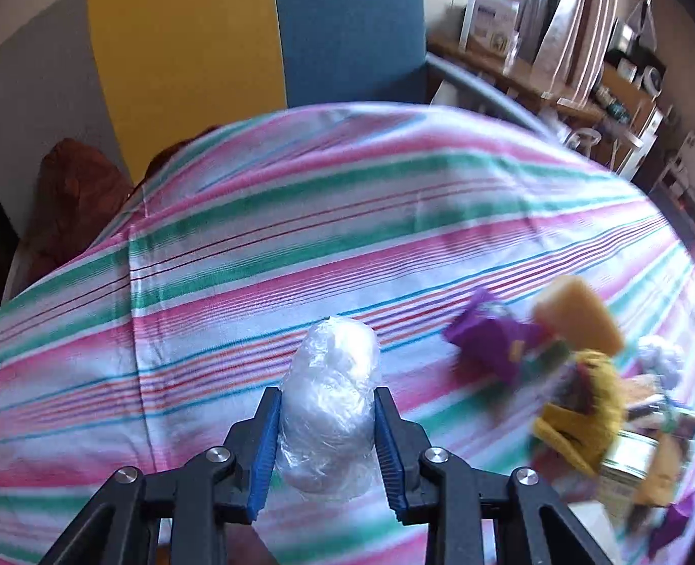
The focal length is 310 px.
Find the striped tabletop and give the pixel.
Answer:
(283, 223)

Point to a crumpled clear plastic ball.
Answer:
[331, 405]

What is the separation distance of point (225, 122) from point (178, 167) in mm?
418

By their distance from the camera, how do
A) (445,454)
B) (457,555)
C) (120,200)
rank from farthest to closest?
1. (120,200)
2. (445,454)
3. (457,555)

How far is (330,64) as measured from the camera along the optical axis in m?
0.57

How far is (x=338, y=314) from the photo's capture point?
195 millimetres

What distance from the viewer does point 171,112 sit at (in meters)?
0.50

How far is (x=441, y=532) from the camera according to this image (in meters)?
0.04

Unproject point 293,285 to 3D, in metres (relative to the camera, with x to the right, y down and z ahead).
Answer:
(-0.036, 0.002, 0.203)

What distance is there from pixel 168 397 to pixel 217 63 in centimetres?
62.7

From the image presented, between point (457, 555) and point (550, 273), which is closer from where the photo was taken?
point (457, 555)

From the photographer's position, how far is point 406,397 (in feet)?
0.56

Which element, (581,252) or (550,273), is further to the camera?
(581,252)

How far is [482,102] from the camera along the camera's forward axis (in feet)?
1.82

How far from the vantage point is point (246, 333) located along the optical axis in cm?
18.2

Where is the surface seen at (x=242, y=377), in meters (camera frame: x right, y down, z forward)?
(-0.061, 0.054, 0.166)

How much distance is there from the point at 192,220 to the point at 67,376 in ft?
0.50

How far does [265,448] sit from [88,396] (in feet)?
0.54

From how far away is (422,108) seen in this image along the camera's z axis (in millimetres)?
258
